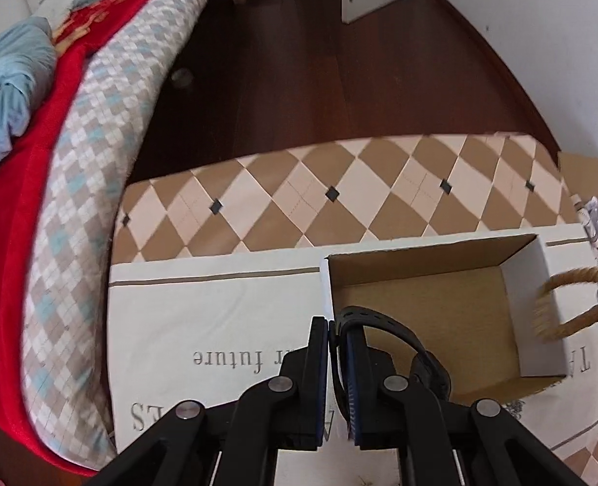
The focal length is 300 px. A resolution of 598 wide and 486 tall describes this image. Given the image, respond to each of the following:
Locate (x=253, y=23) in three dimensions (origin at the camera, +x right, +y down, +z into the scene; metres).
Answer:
(-0.282, -1.161, 1.270)

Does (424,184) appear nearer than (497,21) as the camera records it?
Yes

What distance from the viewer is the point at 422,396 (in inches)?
2.62

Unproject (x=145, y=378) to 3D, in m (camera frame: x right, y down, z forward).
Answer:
(-0.155, 0.130, 0.245)

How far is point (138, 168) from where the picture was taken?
94.5 centimetres

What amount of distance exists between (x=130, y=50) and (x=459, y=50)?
136.0 centimetres

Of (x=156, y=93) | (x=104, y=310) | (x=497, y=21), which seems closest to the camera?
(x=104, y=310)

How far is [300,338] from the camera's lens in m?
0.247

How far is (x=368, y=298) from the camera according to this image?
0.823 feet

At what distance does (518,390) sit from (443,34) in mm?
1607

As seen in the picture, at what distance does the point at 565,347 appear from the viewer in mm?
145

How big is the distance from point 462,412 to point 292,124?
3.193 ft

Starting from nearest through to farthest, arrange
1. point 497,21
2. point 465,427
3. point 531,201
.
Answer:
1. point 465,427
2. point 531,201
3. point 497,21

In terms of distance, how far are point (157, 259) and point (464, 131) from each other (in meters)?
0.999

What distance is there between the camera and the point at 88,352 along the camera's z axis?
294mm

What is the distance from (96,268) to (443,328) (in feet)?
1.358

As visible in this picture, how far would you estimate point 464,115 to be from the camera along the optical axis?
0.893 m

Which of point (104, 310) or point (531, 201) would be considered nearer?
point (531, 201)

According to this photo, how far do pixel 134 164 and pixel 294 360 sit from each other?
0.482m

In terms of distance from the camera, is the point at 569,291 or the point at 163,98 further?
the point at 163,98

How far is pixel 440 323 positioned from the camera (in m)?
0.234

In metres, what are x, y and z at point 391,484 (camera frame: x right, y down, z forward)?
(0.072, 0.208, 0.186)

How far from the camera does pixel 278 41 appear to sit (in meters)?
1.155
